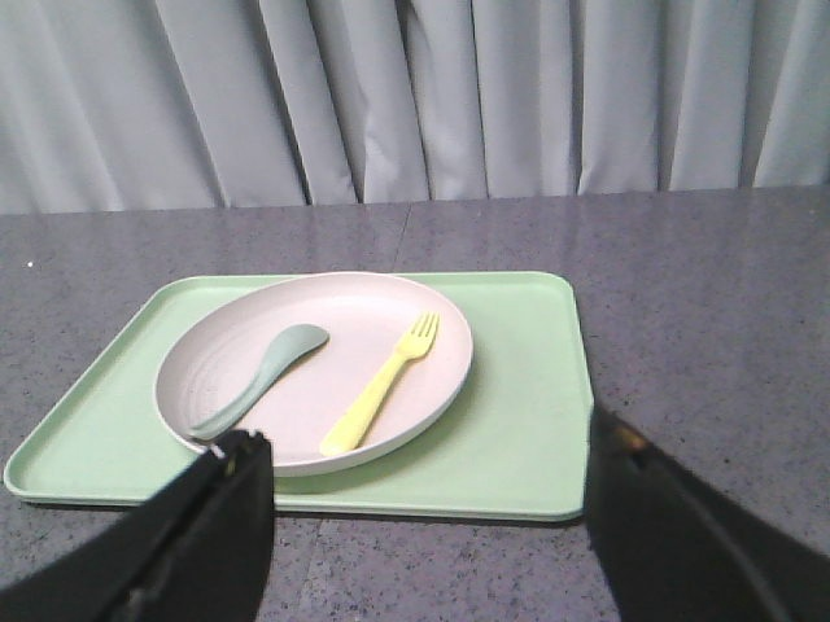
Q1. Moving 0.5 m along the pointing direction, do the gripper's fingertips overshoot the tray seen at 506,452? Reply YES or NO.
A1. YES

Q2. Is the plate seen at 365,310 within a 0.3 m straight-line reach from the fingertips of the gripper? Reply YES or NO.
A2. NO

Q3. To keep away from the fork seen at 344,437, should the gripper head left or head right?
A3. right

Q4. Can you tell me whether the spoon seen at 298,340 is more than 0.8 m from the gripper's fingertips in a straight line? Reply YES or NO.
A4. NO

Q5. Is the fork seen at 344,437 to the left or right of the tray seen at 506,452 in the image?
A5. left

